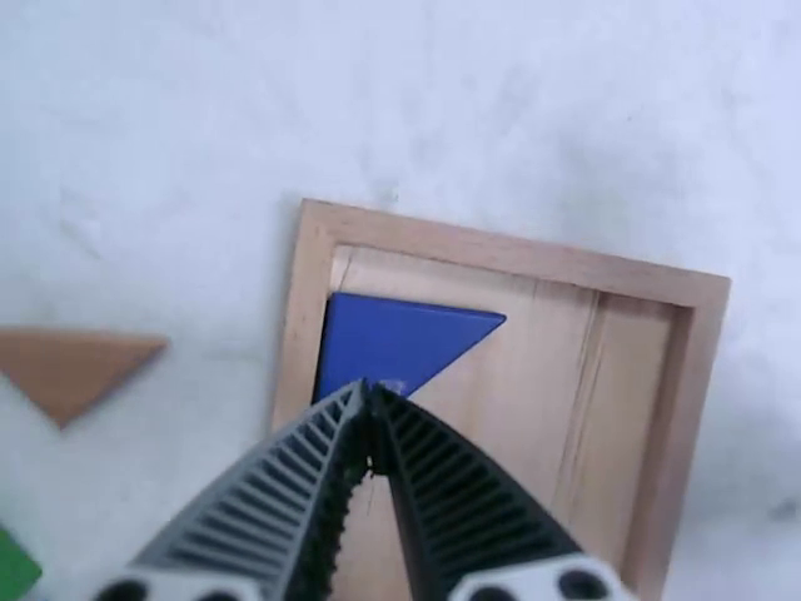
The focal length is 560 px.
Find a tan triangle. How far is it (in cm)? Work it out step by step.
Location: (68, 366)
Endpoints: (80, 416), (84, 331)
Apparent size = √((84 - 80)² + (416 - 331)²) = 85 px
Real size ≈ 2.2 cm
Depth = focal length · real size / apparent size = 560 · 2.2 / 85 = 14.5 cm
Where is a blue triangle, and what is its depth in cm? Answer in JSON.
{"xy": [396, 339], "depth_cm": 15.1}
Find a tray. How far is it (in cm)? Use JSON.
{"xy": [501, 251], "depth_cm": 15.1}
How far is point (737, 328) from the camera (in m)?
0.161
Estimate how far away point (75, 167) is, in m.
0.143
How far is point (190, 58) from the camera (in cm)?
14.2
